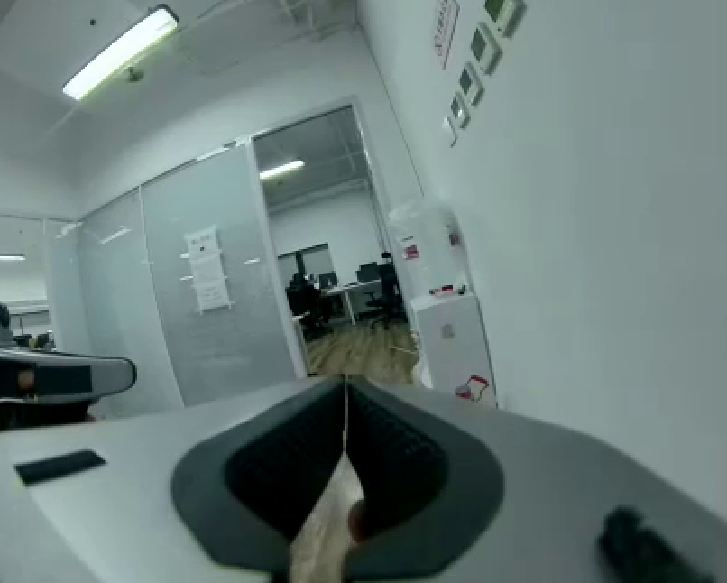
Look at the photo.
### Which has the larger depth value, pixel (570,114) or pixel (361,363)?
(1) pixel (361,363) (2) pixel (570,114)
(1)

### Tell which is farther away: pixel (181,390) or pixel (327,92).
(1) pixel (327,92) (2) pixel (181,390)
(2)

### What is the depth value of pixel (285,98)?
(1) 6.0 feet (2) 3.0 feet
(1)

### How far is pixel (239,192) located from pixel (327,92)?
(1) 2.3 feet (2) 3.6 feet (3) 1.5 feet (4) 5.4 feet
(2)

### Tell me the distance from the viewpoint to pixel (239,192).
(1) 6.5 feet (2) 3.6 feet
(1)

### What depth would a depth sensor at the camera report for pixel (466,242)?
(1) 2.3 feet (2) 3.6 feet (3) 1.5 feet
(2)

